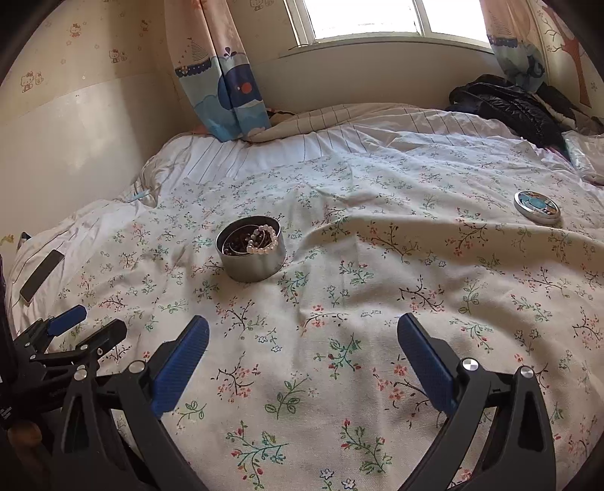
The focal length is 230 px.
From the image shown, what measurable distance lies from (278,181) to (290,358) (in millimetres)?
468

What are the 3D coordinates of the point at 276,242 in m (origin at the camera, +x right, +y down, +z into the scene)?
(-0.035, -0.015, 0.310)

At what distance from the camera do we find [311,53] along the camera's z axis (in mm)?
820

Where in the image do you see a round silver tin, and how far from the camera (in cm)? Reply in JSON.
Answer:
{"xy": [252, 261], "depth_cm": 30.0}

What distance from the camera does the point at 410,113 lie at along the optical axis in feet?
2.28

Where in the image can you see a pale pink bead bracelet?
(261, 242)

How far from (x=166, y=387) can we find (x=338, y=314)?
182 mm

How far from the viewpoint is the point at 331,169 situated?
21.46 inches

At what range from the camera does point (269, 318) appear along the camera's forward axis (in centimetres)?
24.7

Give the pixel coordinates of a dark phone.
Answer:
[42, 276]

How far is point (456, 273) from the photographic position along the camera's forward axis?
0.734 feet

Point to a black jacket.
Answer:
(510, 106)

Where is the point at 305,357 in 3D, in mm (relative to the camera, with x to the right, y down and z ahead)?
(2, 90, 188)

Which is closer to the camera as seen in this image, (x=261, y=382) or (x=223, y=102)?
(x=261, y=382)

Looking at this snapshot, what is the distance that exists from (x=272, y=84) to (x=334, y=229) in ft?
3.43

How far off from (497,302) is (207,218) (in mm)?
541

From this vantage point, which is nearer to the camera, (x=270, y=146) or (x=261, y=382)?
(x=261, y=382)

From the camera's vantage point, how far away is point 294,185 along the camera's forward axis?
1.651ft

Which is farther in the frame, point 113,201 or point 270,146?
point 270,146

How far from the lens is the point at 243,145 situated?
3.107 ft

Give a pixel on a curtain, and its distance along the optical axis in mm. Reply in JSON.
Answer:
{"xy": [223, 76], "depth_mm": 780}

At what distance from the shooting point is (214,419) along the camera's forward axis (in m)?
0.15
